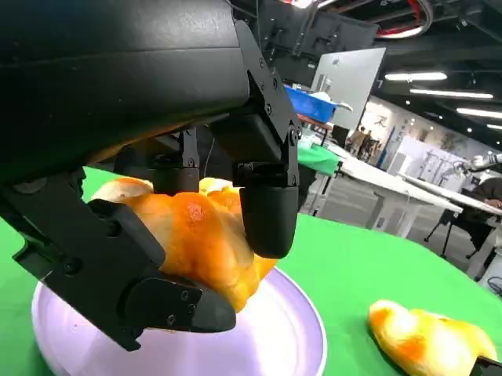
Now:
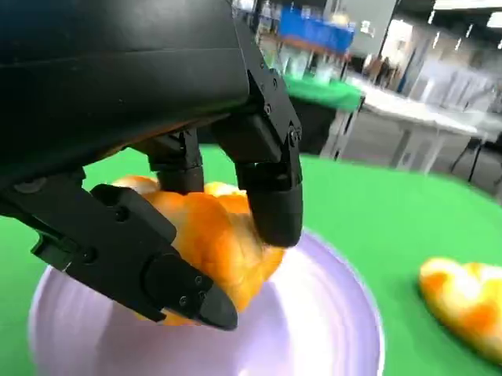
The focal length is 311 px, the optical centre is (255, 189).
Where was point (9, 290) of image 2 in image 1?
[12, 285]
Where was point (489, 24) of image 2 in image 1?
[458, 110]
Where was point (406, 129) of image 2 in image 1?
[380, 195]
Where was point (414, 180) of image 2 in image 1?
[381, 238]
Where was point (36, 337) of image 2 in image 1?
[41, 314]
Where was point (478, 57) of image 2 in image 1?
[450, 138]
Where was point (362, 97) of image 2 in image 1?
[340, 162]
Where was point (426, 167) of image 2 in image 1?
[402, 234]
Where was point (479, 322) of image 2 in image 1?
[412, 350]
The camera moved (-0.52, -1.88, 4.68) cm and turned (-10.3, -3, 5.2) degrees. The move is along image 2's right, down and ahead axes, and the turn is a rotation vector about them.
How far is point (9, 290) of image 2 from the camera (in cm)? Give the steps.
Same point in image 1: (12, 285)
Lens distortion: small
Corrected for the turn = (12, 285) rotated by (10.3, 3, -5.2) degrees = (53, 243)
Disparity in y = 243 - 290 = -47 px
Pixels from centre = 243 - 189 = 54 px
Depth = (focal length × move down - pixels from centre × move ahead) / disparity = (311 × (-1.88) - 54 × 4.68) / (-47) = (-584.68 - 252.72) / (-47) = -837.4 / (-47) = 17.8 cm
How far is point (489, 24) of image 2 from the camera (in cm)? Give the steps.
Same point in image 1: (458, 110)
Lens distortion: small
Corrected for the turn = (458, 110) rotated by (10.3, 3, -5.2) degrees = (487, 21)
Disparity in y = 21 - 24 = -3 px, too small to triangulate
Depth ≈ 484.8 cm
